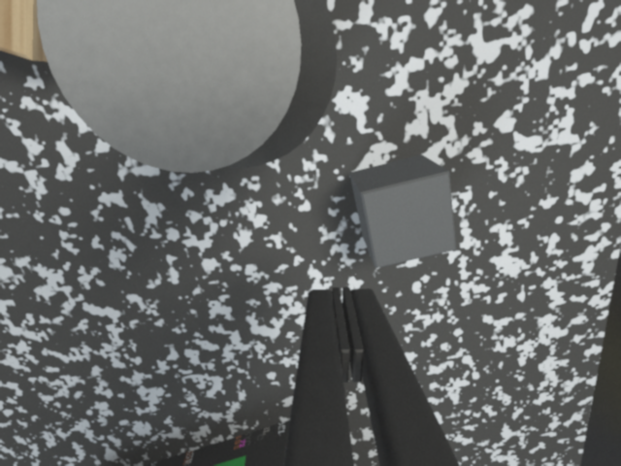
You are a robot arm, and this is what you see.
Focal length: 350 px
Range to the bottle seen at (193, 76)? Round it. 4 centimeters
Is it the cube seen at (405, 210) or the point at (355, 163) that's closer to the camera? The cube seen at (405, 210)
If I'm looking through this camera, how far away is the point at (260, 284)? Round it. 20 centimeters
